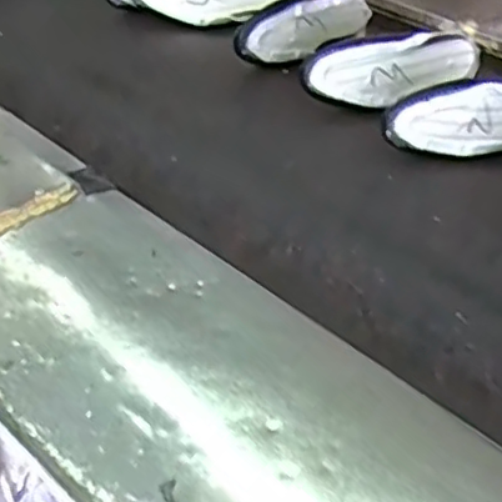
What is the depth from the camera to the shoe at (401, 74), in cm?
100.5
